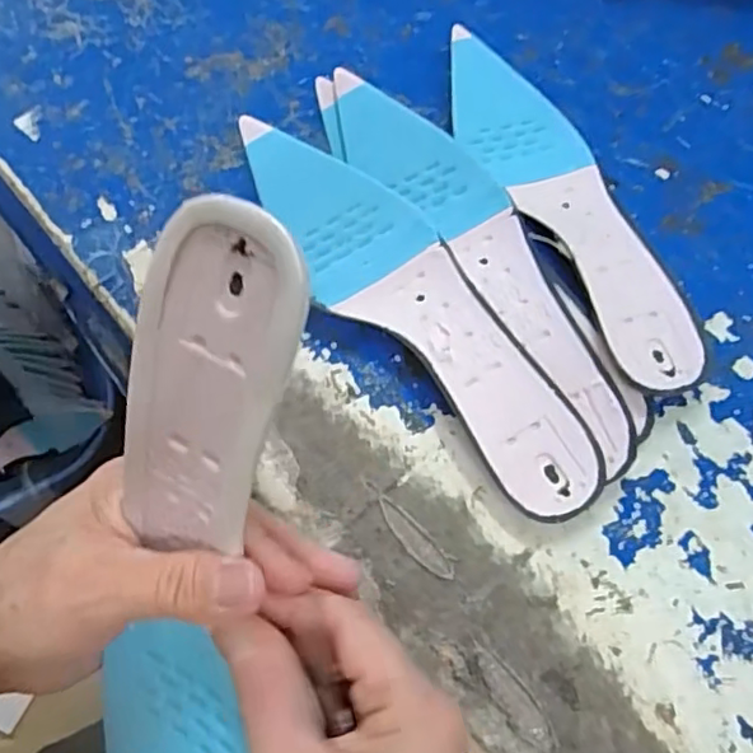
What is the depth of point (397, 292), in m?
0.336
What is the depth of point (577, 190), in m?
0.388
